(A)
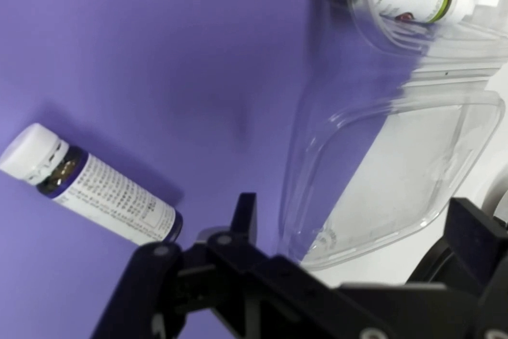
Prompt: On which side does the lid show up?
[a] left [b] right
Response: b

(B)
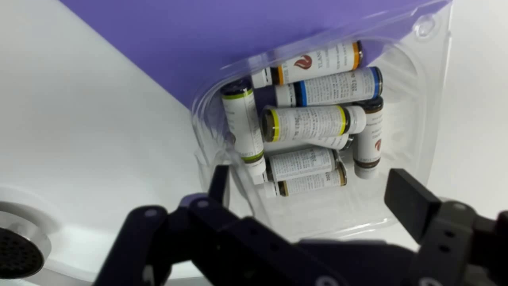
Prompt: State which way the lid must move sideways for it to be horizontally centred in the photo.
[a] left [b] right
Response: a

